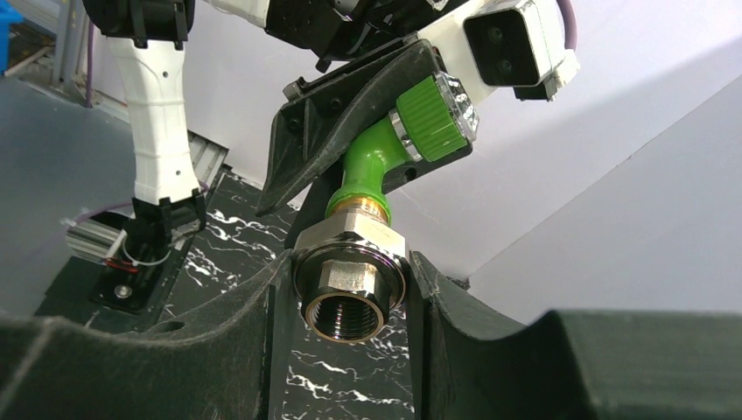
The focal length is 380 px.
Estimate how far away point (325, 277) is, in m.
0.117
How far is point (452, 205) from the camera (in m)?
0.927
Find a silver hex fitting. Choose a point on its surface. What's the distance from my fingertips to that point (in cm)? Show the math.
Where the fingertips would meet: at (351, 259), depth: about 14.9 cm
Silver hex fitting: at (351, 266), depth: about 11.8 cm
Ahead = object depth - fingertip depth = 11.8 - 14.9 = -3.1 cm
Right of the fingertips: about 0.1 cm
Down from the fingertips: about -0.1 cm
Distance = sqrt(ahead^2 + right^2 + down^2) = sqrt((-3.1)^2 + 0.1^2 + (-0.1)^2) = 3.1 cm
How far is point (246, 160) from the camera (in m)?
0.834
